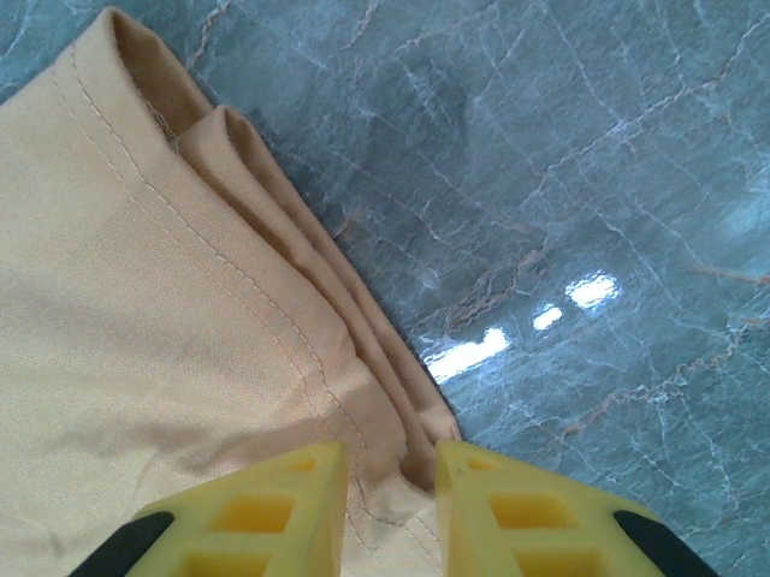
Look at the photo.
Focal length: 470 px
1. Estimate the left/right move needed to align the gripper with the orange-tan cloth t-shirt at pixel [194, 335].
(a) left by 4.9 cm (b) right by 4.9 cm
a
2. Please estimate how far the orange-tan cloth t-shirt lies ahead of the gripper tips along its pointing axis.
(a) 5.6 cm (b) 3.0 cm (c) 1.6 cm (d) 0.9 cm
b
